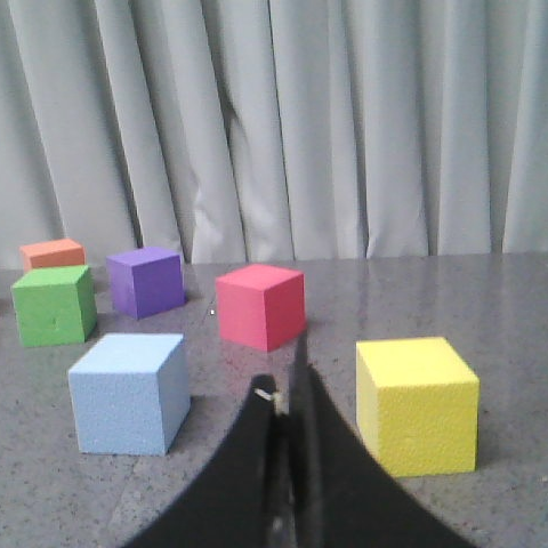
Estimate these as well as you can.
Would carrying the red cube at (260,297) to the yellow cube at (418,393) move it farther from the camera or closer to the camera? closer
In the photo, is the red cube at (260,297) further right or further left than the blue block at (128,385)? right
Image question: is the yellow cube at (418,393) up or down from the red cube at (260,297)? down
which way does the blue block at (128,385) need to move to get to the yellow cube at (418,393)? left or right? right
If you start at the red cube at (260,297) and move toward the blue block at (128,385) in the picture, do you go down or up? down
